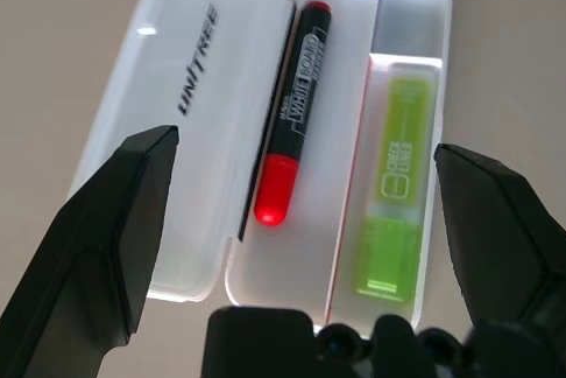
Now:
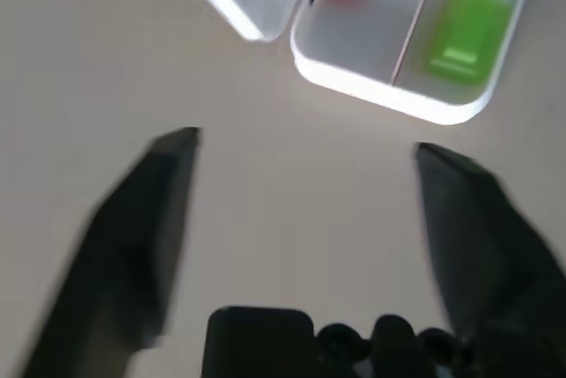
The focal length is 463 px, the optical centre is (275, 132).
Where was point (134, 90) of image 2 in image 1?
hidden
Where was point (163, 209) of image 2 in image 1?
on the gripper
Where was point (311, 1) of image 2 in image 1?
[241, 238]
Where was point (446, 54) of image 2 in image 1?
[370, 285]
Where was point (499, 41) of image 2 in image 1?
[415, 264]
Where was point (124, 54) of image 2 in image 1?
hidden
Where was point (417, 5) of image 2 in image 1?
[338, 229]
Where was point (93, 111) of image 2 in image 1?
hidden
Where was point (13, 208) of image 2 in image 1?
out of view
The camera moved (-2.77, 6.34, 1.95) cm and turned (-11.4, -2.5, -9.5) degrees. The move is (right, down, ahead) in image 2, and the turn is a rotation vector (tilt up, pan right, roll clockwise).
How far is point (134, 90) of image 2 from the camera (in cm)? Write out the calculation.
In image 1: hidden, so can't triangulate
Depth by eye ≈ 22.8 cm
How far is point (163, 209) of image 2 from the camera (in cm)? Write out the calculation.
In image 1: it moves with the camera, so can't triangulate
Depth by eye ≈ 8.3 cm
